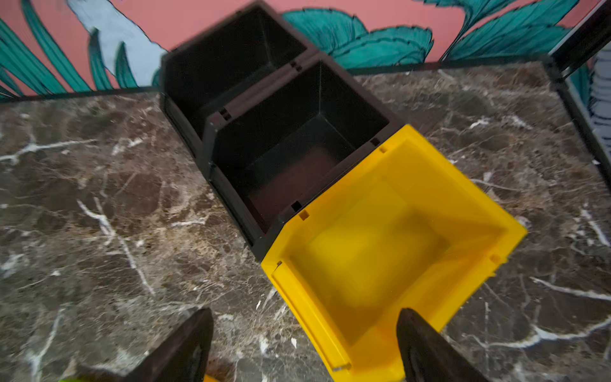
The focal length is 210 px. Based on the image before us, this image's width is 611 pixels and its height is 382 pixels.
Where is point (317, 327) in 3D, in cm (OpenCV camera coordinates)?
(1.2, 10.2, 18.1)

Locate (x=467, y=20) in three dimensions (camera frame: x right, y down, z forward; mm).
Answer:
(230, -233, 300)

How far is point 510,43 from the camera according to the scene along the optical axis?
32.8cm

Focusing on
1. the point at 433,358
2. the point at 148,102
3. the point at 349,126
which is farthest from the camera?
the point at 148,102

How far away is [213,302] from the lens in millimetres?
229

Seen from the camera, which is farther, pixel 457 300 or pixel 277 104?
pixel 277 104

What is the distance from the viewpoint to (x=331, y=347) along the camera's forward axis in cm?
17.3

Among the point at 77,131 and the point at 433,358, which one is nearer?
the point at 433,358

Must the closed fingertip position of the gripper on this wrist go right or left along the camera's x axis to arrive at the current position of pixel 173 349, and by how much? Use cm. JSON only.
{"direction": "left", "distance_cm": 4.1}

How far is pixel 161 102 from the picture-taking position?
0.907 ft

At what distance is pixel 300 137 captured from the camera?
0.935 ft

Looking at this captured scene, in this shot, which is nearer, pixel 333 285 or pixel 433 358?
pixel 433 358

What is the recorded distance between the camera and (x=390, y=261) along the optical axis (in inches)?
8.87

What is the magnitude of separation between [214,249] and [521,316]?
1.056 ft

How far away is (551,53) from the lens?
33.7cm

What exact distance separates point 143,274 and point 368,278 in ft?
0.829

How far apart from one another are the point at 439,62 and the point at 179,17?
0.393 meters

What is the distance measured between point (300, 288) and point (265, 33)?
1.033 feet

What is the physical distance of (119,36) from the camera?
304 mm

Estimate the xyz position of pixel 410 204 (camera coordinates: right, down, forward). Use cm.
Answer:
(12.2, 0.7, 24.3)

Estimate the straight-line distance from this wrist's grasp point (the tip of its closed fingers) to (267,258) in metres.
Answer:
0.109

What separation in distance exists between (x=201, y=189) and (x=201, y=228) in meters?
0.048

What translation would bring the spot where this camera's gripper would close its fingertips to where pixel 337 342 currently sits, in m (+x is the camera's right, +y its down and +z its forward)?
(0.028, 0.058, 0.077)

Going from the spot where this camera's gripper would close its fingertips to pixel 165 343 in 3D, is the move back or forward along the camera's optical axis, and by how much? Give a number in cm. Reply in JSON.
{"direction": "back", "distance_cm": 2.4}

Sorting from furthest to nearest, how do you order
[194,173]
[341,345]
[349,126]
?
[194,173]
[349,126]
[341,345]

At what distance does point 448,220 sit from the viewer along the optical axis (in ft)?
0.676

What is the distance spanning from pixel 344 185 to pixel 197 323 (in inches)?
5.33
